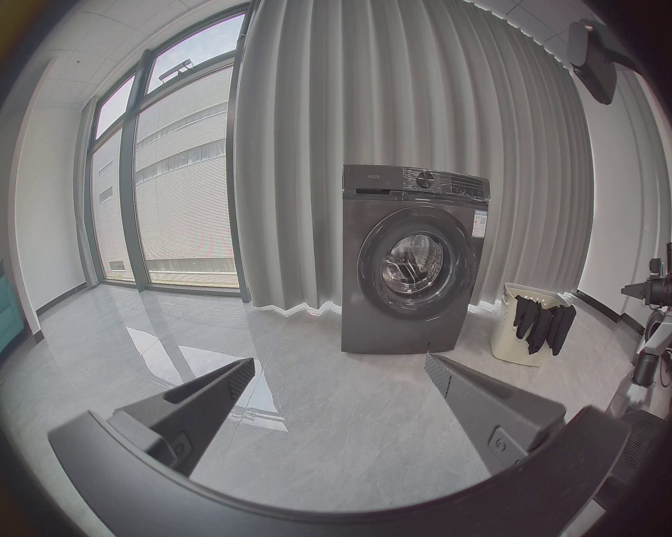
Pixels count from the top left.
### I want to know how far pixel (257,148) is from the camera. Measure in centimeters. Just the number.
93.1

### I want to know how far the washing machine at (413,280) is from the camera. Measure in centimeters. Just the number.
78.0

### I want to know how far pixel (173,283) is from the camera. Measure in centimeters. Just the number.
153.9

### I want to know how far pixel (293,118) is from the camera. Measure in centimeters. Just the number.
85.3

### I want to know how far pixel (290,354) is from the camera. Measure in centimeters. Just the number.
85.8

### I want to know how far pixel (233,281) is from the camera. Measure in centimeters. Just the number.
152.1

